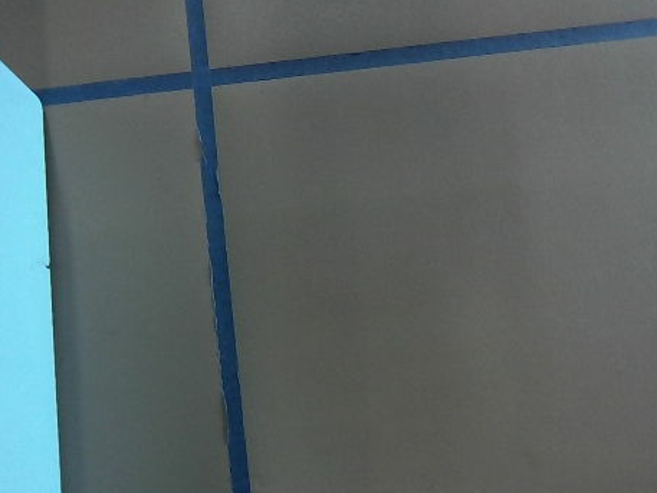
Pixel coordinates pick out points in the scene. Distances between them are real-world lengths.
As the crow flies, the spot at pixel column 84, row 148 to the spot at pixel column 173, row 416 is 16 centimeters.
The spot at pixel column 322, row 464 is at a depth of 36 centimeters.
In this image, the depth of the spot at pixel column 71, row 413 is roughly 37 centimeters.
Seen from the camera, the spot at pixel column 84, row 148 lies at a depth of 39 centimeters.
